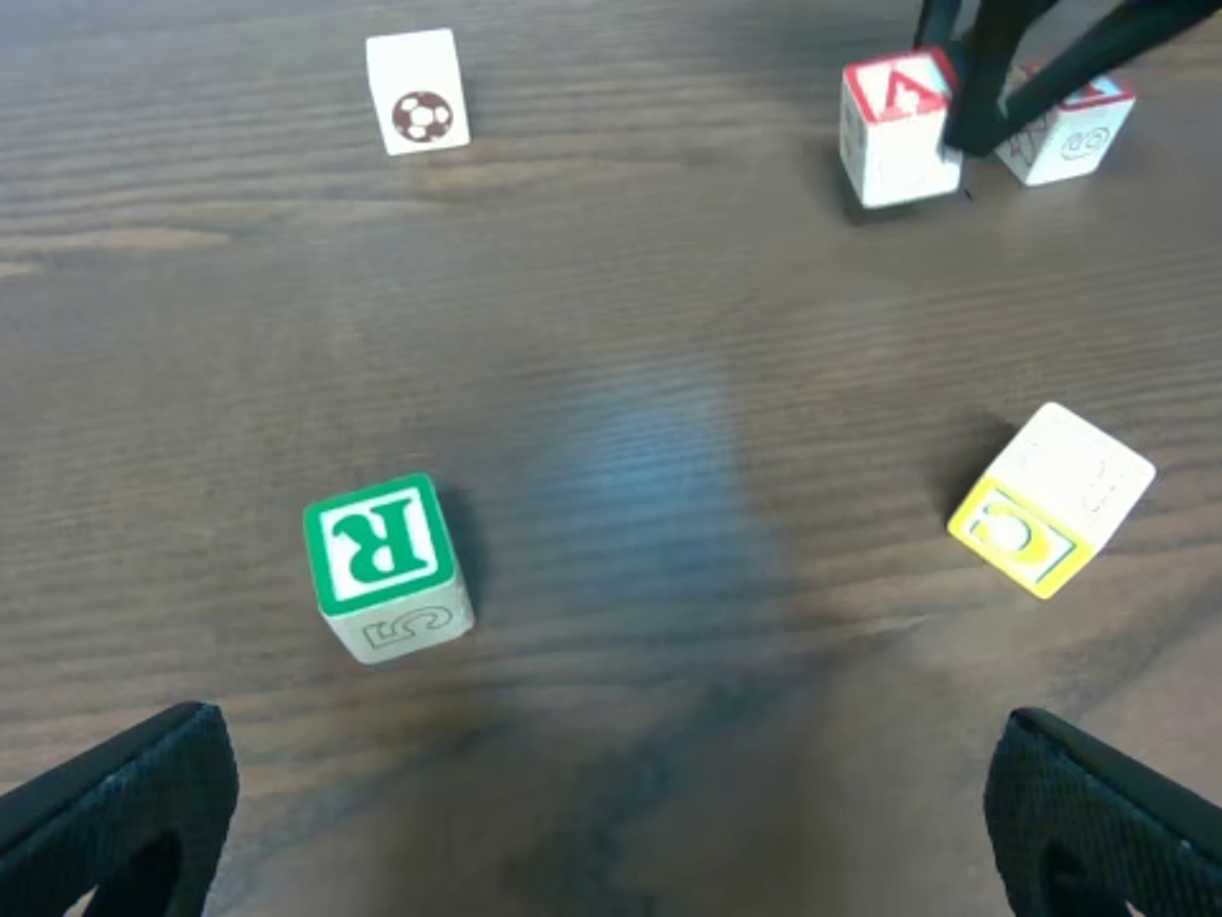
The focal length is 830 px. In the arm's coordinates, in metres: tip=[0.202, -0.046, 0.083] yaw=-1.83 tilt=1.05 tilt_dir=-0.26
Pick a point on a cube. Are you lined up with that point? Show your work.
Cube: pixel (899, 164)
Where the gripper would land if lowered straight down: (600, 873)
Error right in the picture ~ 0.090 m
Error up in the picture ~ 0.190 m
Picture right, in the arm's axes = (cos(yaw), sin(yaw)) = (cos(-1.83), sin(-1.83)) = (-0.256, -0.967)
Picture up, in the arm's axes = (-sin(yaw), cos(yaw)) = (0.967, -0.256)
Move = error right * picture right + error up * picture up = 0.090 * (-0.256, -0.967) + 0.190 * (0.967, -0.256) = (0.161, -0.136) m
Target = tip + move = (0.202, -0.046) + (0.161, -0.136) = (0.363, -0.182) m
Length of the move = sqrt(0.161**2 + (-0.136)**2) = 0.211 m
Lined up (within 0.02 m)? 0.211 >= 0.02, so no
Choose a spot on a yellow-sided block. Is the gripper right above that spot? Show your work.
Yellow-sided block: pixel (1001, 526)
Where the gripper would land if lowered straight down: (600, 873)
Error right in the picture ~ 0.097 m
Error up in the picture ~ 0.073 m
Picture right, in the arm's axes = (cos(yaw), sin(yaw)) = (cos(-1.83), sin(-1.83)) = (-0.256, -0.967)
Picture up, in the arm's axes = (-sin(yaw), cos(yaw)) = (0.967, -0.256)
Move = error right * picture right + error up * picture up = 0.097 * (-0.256, -0.967) + 0.073 * (0.967, -0.256) = (0.046, -0.112) m
Target = tip + move = (0.202, -0.046) + (0.046, -0.112) = (0.248, -0.158) m
Length of the move = sqrt(0.046**2 + (-0.112)**2) = 0.121 m
Lined up (within 0.02 m)? 0.121 >= 0.02, so no
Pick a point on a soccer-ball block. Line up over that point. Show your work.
Soccer-ball block: pixel (1060, 149)
Where the gripper would land if lowered straight down: (600, 873)
Error right in the picture ~ 0.156 m
Error up in the picture ~ 0.222 m
Picture right, in the arm's axes = (cos(yaw), sin(yaw)) = (cos(-1.83), sin(-1.83)) = (-0.256, -0.967)
Picture up, in the arm's axes = (-sin(yaw), cos(yaw)) = (0.967, -0.256)
Move = error right * picture right + error up * picture up = 0.156 * (-0.256, -0.967) + 0.222 * (0.967, -0.256) = (0.175, -0.208) m
Target = tip + move = (0.202, -0.046) + (0.175, -0.208) = (0.377, -0.254) m
Length of the move = sqrt(0.175**2 + (-0.208)**2) = 0.272 m
Lined up before the move (within 0.02 m)? 0.272 >= 0.02, so no
